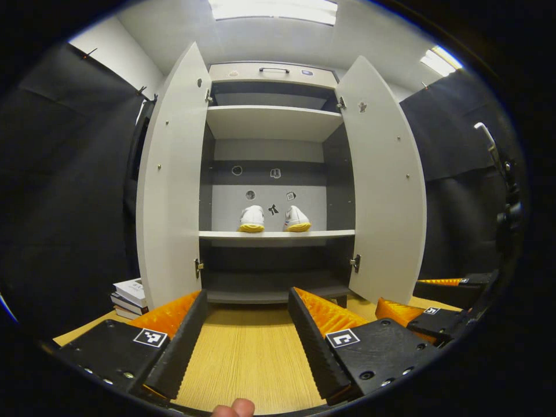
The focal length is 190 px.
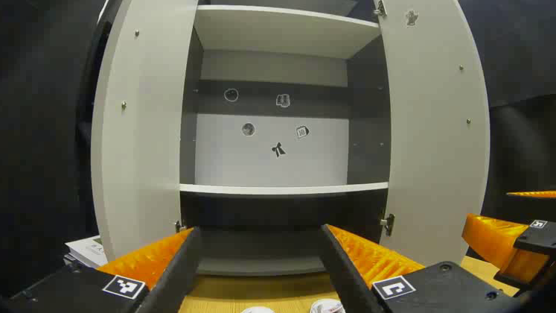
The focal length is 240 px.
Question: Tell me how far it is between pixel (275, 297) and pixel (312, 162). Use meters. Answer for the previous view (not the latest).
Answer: 0.611 m.

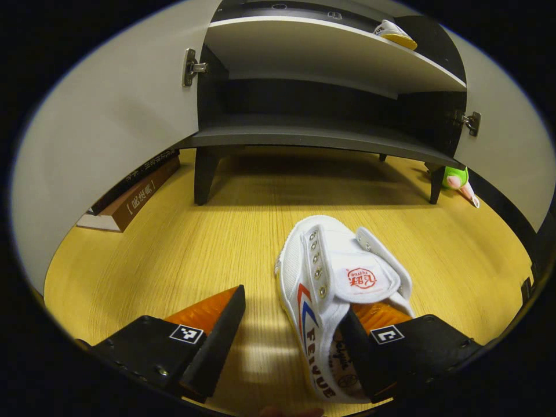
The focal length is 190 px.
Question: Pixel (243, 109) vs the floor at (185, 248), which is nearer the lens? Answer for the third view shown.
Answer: The floor at (185, 248).

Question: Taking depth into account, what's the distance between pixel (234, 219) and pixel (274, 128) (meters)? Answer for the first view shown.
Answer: 0.429 m.

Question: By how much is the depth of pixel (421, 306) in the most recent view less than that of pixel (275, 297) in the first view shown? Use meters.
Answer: 0.314 m.

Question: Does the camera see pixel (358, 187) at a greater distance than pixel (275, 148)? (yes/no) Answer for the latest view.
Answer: No.

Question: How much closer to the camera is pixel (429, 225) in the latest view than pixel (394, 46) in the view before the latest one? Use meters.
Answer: 0.189 m.

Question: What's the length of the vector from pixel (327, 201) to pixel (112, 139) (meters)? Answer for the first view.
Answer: 1.111 m.

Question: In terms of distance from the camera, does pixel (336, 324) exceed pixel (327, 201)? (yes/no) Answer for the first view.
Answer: No.

